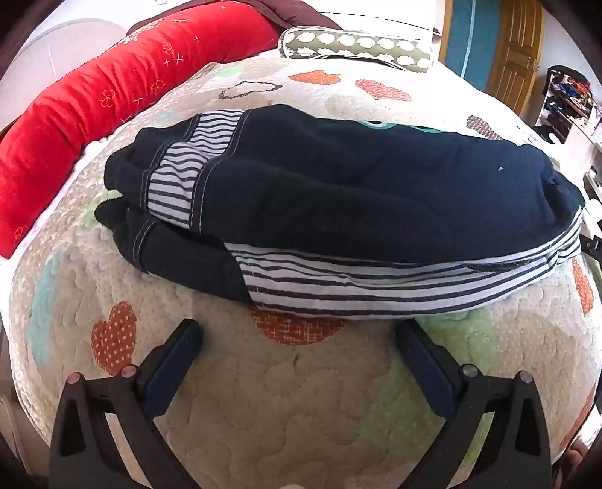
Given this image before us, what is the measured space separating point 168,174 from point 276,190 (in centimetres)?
6.8

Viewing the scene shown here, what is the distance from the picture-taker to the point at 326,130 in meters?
0.134

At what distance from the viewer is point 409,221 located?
4.12 inches

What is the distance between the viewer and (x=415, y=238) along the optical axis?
10.0 cm

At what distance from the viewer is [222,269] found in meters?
0.101

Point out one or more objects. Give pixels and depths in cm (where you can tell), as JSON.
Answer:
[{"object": "quilted bed cover", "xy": [286, 380], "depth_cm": 8.9}, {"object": "navy pants", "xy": [338, 195], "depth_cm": 10.5}, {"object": "olive pillow", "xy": [357, 49]}, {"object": "red bolster", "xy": [113, 101]}]

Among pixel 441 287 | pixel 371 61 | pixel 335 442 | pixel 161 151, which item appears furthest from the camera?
pixel 371 61

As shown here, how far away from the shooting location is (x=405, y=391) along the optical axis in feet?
0.269

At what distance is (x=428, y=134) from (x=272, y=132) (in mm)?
111

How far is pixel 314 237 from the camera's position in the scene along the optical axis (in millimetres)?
105

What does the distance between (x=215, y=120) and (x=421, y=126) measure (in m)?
0.162

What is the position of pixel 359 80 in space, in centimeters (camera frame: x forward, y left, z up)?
(29.1, -9.8, 28.2)

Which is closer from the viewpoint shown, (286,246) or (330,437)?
(330,437)

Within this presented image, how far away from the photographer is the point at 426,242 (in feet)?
0.326

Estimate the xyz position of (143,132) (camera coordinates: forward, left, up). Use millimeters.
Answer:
(137, 127, 98)

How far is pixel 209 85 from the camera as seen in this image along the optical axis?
0.341 m

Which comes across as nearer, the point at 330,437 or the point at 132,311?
the point at 330,437

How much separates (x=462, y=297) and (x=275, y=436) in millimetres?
107
